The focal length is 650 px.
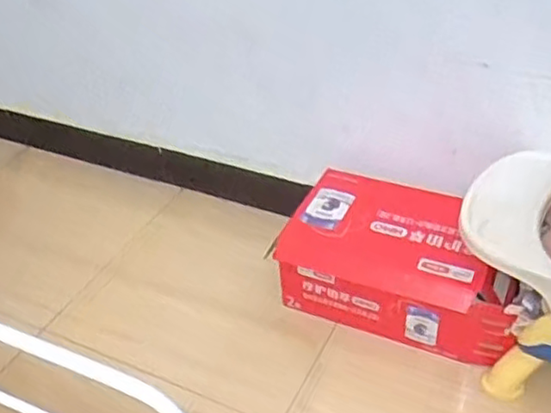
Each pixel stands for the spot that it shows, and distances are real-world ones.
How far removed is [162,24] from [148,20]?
0.042 m

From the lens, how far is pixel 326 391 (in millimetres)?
1267

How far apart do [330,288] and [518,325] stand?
37.5 centimetres

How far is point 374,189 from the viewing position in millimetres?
1415

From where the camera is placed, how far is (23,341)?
24.35 inches

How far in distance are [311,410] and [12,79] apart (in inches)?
59.56

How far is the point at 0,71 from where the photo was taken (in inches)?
82.91

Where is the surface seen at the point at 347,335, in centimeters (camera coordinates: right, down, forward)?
(15.0, 27.0, 135.8)

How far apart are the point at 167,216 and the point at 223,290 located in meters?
0.342

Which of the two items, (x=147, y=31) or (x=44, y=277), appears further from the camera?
(x=147, y=31)

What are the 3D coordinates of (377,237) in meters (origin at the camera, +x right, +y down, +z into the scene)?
(0.206, 0.062, 1.319)

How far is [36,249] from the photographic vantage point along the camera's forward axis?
5.494 feet

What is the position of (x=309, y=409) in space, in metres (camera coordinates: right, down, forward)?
(0.065, 0.387, 1.238)

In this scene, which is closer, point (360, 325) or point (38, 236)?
point (360, 325)

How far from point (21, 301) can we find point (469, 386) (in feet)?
3.289

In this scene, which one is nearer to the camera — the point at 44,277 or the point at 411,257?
the point at 411,257

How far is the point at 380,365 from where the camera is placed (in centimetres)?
129.9

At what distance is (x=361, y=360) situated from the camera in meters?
1.320

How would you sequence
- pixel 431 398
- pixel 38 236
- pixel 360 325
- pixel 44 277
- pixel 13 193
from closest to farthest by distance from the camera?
1. pixel 431 398
2. pixel 360 325
3. pixel 44 277
4. pixel 38 236
5. pixel 13 193

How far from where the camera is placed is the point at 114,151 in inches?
72.39

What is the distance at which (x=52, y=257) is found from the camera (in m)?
1.647

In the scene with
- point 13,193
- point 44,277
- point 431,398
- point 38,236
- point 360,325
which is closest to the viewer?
point 431,398

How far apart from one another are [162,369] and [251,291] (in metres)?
0.275
